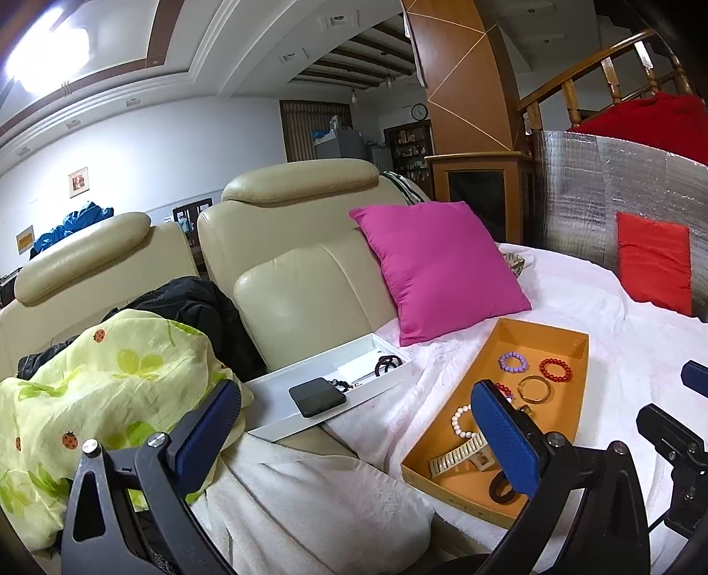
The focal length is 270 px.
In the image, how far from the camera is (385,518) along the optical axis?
0.274 m

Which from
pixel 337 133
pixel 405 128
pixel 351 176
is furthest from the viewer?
pixel 405 128

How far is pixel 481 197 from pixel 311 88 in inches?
174.82

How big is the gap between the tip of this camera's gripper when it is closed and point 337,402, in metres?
0.279

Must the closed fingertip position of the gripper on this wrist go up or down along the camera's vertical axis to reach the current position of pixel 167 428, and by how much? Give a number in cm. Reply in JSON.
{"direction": "down", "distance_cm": 10.1}

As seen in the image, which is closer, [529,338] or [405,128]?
[529,338]

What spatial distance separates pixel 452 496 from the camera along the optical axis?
0.237 m

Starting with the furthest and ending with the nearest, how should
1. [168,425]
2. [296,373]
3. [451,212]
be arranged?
[451,212], [296,373], [168,425]

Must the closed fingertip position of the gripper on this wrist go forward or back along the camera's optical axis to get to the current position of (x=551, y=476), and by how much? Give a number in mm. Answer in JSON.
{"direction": "back", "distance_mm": 83}

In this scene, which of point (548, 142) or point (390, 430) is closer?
point (390, 430)

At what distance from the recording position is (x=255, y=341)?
0.577m

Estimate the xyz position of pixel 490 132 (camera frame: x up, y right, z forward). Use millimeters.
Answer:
(696, 560, 845)

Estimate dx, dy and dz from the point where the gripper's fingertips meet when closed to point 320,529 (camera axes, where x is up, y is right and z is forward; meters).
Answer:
(-0.243, -0.040, 0.116)

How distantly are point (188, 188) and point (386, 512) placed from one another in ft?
13.567

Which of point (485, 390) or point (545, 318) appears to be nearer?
point (485, 390)

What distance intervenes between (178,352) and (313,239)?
480mm

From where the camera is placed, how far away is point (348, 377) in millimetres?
522

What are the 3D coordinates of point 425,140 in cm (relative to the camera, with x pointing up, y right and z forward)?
(296.7, 132.3, 420.3)

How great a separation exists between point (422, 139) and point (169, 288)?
16.665 feet

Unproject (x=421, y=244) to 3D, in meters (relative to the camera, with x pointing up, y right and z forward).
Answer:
(0.134, 0.158, 0.601)

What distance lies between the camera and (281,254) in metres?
0.653

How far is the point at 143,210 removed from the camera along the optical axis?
8.839 ft

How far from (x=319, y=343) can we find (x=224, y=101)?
4443mm

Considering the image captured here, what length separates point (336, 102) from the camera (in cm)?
422.0

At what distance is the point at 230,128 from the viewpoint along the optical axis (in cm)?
320.9

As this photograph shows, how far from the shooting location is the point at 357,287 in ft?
2.085

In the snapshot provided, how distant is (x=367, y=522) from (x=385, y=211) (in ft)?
2.142
